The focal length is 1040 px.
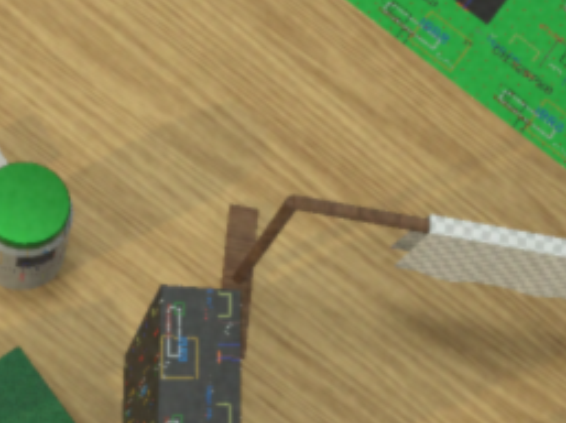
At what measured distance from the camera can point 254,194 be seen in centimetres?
109.9

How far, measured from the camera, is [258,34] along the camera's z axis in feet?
3.858

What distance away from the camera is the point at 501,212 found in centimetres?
117.2

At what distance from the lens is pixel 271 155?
112.2 centimetres
